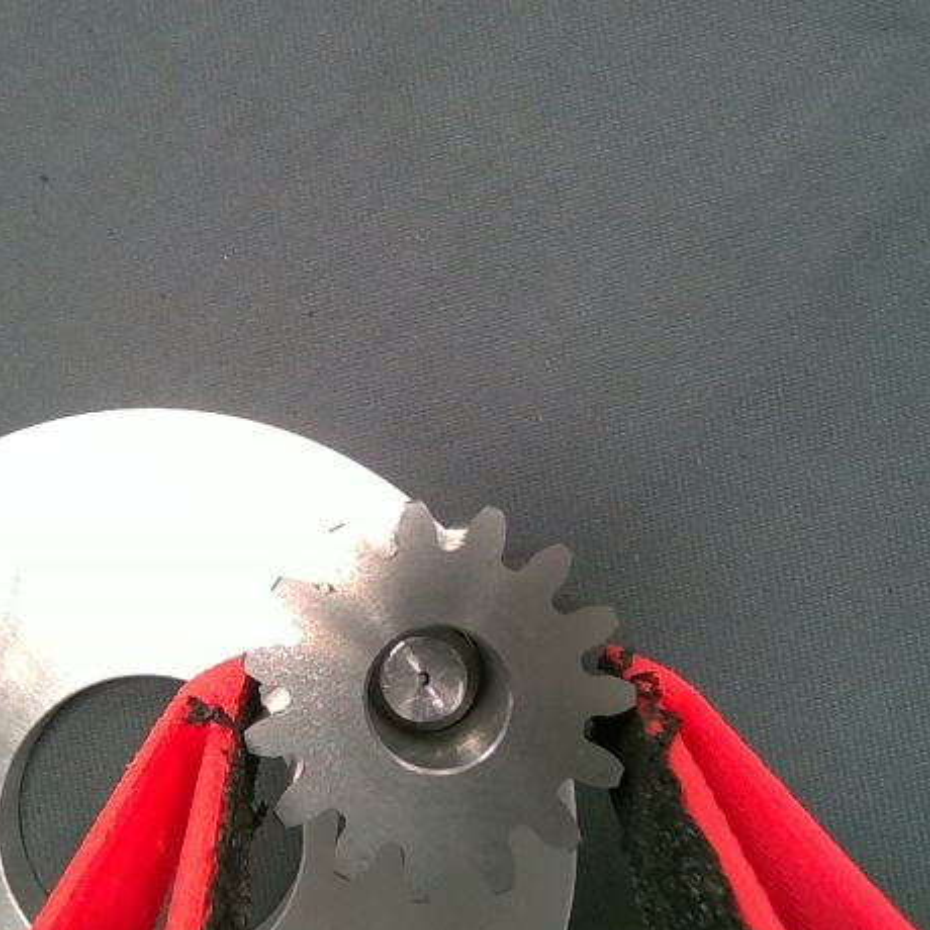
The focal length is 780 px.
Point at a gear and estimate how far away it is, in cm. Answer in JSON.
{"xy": [433, 698], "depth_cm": 8.7}
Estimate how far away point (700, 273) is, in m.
0.137
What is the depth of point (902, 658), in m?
0.134
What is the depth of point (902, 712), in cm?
13.4
